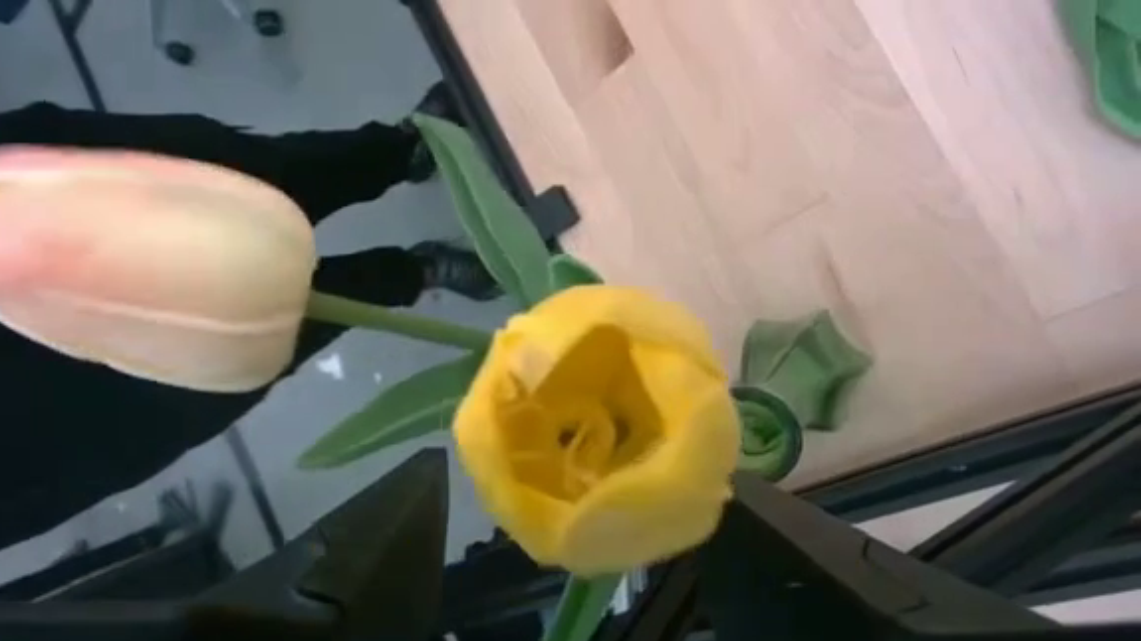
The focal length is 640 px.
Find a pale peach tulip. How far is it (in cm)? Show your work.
Position in the image: (129, 258)
Edges: (90, 359), (141, 153)
Span in the image = sqrt((141 - 90)^2 + (359 - 153)^2) = 212 px
Real span: about 3.1 cm
Distance = focal length * real span / span in the image = 640 * 3.1 / 212 = 9.4 cm
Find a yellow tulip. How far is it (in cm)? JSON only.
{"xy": [596, 429], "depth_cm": 7.0}
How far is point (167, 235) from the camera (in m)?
0.09
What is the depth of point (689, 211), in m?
0.35
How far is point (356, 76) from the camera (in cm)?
152.6
